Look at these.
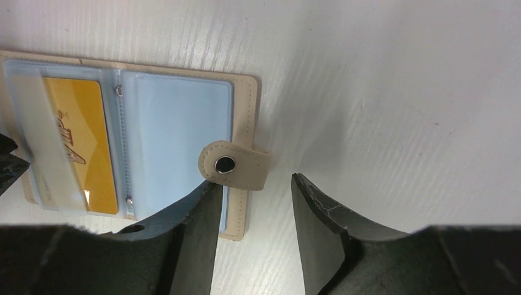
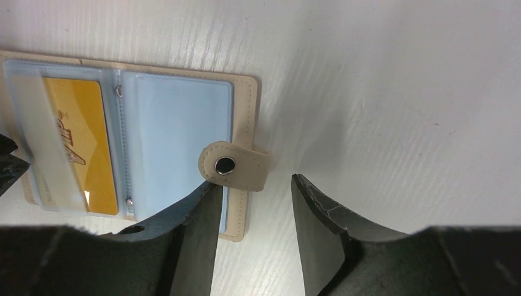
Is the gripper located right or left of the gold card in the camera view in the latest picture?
right

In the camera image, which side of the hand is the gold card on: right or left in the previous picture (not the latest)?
left

